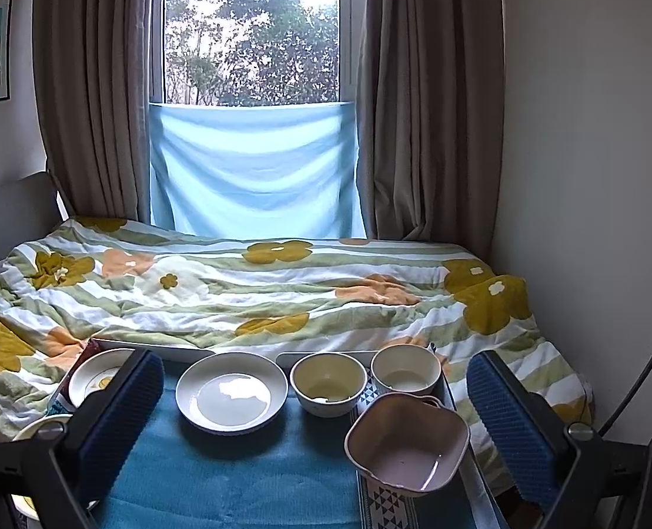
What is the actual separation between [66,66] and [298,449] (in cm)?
180.3

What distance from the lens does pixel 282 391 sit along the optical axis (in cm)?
55.7

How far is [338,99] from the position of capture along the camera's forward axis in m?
1.613

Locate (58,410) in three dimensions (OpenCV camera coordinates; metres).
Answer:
(-0.444, 0.252, 0.444)

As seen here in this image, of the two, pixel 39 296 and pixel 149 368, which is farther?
pixel 39 296

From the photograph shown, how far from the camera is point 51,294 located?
0.966 metres

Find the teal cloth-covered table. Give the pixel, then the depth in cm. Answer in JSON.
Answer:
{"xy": [253, 496], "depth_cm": 39.4}

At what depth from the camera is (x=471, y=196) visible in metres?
1.570

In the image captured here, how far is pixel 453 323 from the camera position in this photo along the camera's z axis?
1.024m

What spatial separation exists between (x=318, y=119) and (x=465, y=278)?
0.990 m

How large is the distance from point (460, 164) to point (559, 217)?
0.583m

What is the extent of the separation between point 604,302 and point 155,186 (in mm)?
1993

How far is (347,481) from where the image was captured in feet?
1.393

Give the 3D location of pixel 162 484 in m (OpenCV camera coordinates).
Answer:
(-0.219, 0.304, 0.389)

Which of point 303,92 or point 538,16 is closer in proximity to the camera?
point 538,16

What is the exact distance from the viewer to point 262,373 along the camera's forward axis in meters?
0.598

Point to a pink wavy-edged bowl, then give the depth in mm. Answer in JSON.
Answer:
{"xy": [407, 442], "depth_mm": 473}

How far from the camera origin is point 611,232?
84.4 cm

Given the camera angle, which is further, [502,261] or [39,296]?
[502,261]
